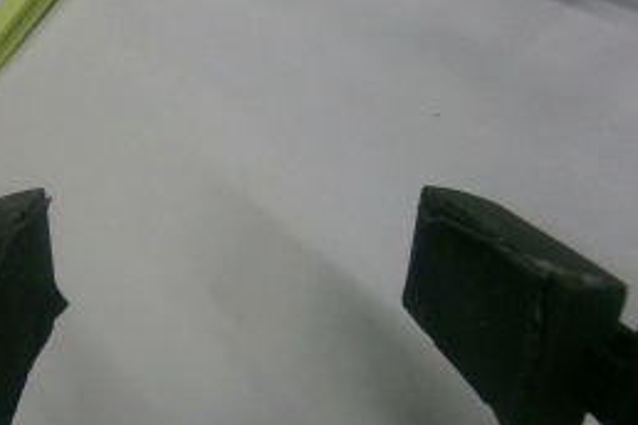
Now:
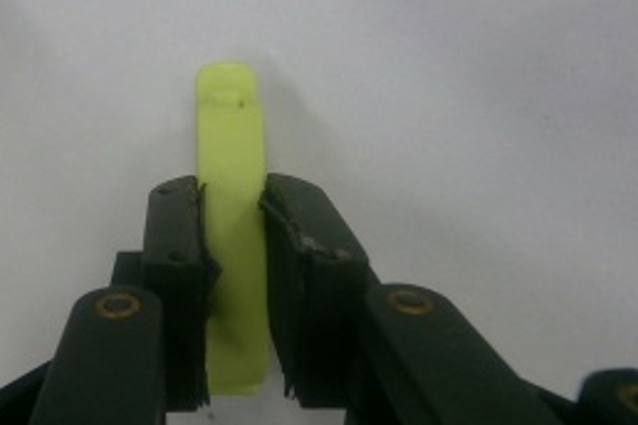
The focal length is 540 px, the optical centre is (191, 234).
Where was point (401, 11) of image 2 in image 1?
out of view
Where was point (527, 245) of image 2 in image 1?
out of view
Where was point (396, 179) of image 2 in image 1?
out of view
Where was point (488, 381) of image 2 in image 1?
on the gripper
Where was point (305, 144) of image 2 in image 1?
out of view
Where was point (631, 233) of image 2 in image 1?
out of view
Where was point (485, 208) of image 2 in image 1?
out of view
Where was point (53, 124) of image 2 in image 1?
out of view
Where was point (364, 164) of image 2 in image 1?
out of view
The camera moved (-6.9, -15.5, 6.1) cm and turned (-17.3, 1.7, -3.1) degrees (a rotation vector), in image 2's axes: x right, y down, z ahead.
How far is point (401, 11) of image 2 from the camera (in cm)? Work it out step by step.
Same point in image 1: out of view, so can't triangulate
Estimated depth ≈ 12.2 cm
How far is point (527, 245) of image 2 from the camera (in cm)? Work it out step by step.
Same point in image 1: out of view, so can't triangulate
Estimated depth ≈ 10.7 cm
